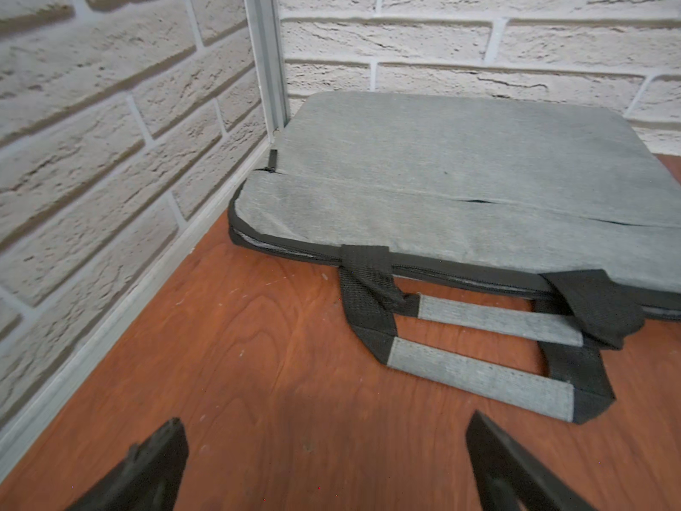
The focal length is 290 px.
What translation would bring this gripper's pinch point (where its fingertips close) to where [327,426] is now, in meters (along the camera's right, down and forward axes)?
(-0.005, 0.042, 0.071)

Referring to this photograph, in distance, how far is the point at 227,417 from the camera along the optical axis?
170 mm

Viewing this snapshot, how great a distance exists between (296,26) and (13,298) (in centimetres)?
42.6

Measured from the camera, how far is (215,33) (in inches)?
12.99

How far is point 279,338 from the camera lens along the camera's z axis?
0.204 meters

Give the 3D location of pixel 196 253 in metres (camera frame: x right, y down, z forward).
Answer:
(-0.134, -0.001, 0.260)

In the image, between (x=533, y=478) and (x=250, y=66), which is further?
(x=250, y=66)

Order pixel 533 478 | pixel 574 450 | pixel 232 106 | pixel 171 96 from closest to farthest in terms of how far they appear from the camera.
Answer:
pixel 533 478, pixel 574 450, pixel 171 96, pixel 232 106

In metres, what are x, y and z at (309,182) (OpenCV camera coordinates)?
(-0.030, -0.065, 0.274)

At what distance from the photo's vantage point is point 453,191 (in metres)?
0.260

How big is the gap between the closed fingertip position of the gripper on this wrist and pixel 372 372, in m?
0.096

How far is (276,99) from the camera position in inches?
17.67

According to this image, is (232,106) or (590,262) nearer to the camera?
(590,262)

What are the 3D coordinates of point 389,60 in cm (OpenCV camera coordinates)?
(6.6, -24.9, 39.7)

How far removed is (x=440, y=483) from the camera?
0.483 ft

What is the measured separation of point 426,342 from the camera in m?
0.197

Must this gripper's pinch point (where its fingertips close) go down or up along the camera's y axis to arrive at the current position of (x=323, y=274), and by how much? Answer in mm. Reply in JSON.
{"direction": "up", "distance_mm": 37}

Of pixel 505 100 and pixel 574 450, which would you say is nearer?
pixel 574 450

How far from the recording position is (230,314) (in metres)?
0.218

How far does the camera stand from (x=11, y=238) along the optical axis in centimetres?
18.5

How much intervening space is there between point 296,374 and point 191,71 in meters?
0.316

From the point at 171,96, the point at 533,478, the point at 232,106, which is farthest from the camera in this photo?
the point at 232,106

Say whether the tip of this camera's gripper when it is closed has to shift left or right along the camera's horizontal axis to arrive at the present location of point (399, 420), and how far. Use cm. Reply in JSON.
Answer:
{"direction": "right", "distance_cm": 3.8}

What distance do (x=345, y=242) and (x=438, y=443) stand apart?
135 mm

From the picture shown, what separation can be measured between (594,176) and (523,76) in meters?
0.171

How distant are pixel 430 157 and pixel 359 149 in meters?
0.074
